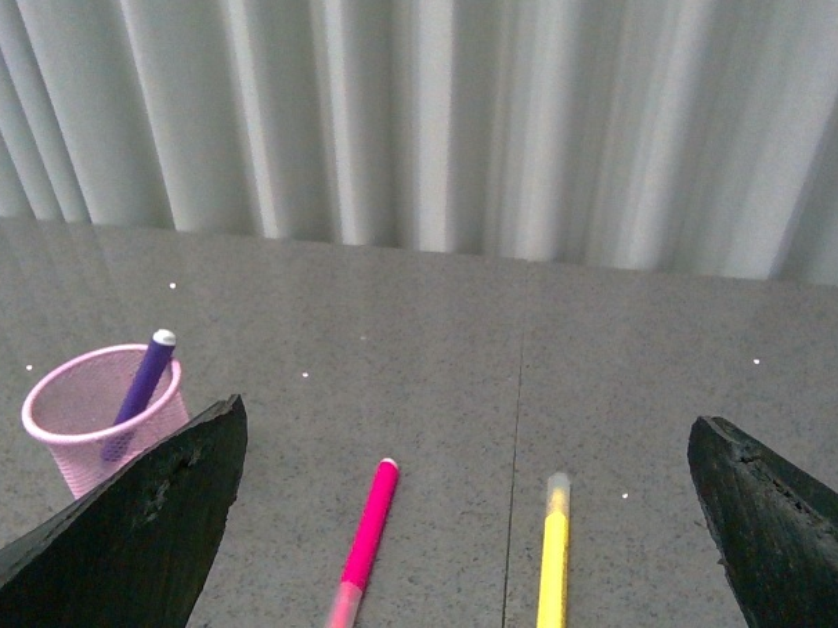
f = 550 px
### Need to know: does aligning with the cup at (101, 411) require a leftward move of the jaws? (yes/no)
Yes

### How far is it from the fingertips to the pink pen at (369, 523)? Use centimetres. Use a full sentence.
Right now, the pink pen at (369, 523) is 28.1 centimetres from the gripper tips.

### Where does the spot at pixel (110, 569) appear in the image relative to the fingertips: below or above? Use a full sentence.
The spot at pixel (110, 569) appears below the fingertips in the image.

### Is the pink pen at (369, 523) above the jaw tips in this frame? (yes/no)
No.

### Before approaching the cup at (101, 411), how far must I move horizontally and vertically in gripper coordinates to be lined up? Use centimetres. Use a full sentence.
The alignment correction needed for the cup at (101, 411) in the end effector's frame is 23.1 centimetres to the left and 18.4 centimetres down.

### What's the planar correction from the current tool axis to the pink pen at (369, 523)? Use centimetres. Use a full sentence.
To center the pink pen at (369, 523) on the tool axis, the gripper moves 4.4 centimetres to the left and 22.9 centimetres down.

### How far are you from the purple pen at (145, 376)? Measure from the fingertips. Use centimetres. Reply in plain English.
Distance from the fingertips to the purple pen at (145, 376): 30.4 centimetres.

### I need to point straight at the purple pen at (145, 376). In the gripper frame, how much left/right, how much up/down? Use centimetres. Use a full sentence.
The in-plane displacement from the gripper axis to the purple pen at (145, 376) amounts to 18.3 centimetres to the left and 14.2 centimetres down.

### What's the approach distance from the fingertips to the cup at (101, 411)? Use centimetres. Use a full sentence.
Depth-wise, along the approach, the cup at (101, 411) lies in front of the fingers by 21.2 centimetres.

